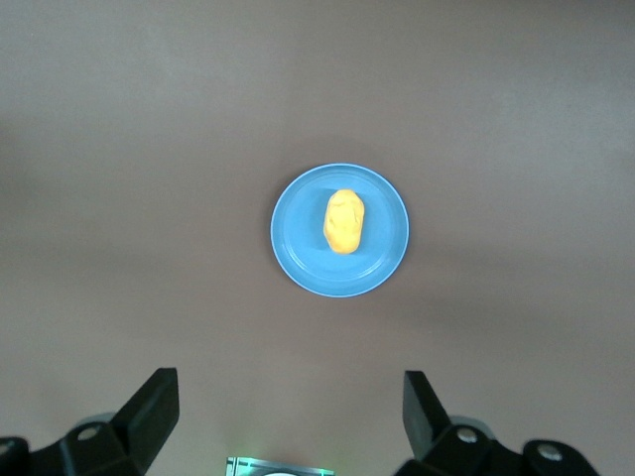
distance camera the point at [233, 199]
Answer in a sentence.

The distance from the camera to the point at [233, 199] is 564 millimetres.

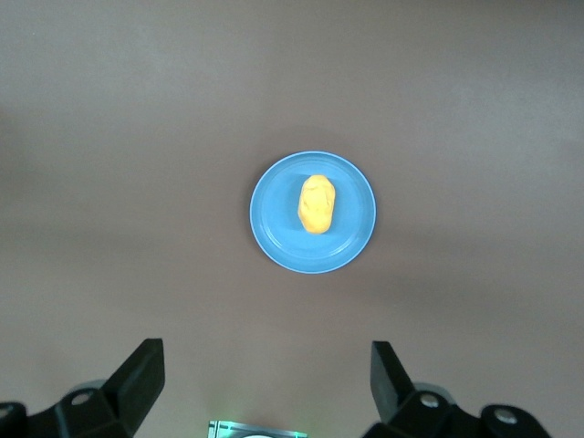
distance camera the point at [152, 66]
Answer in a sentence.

The distance from the camera to the point at [152, 66] is 527 millimetres.

